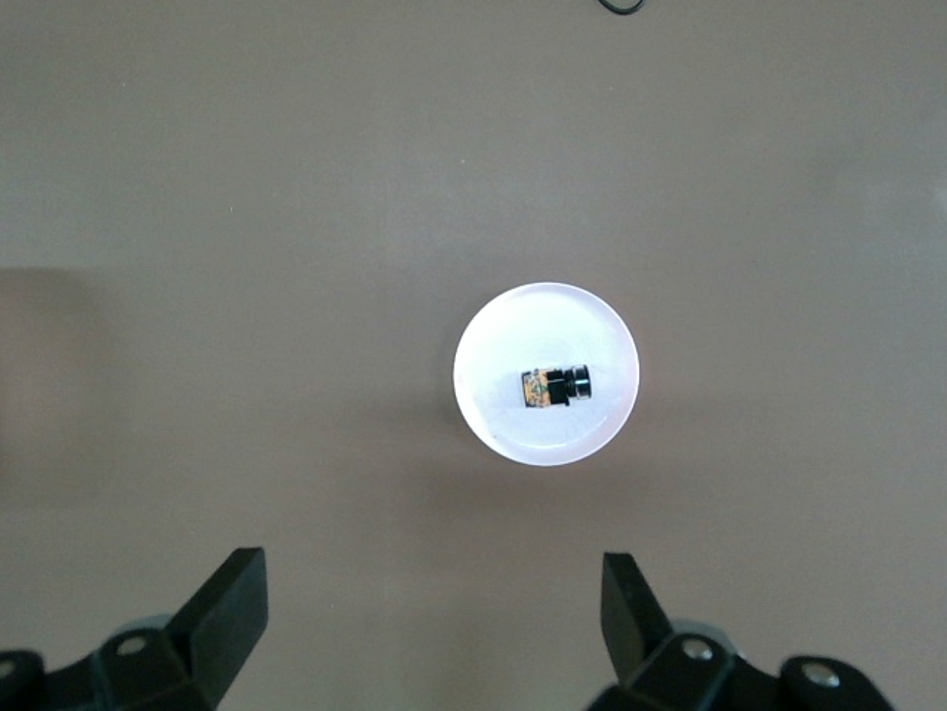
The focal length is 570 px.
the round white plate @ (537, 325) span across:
183 mm.
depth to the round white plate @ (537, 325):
579 mm.
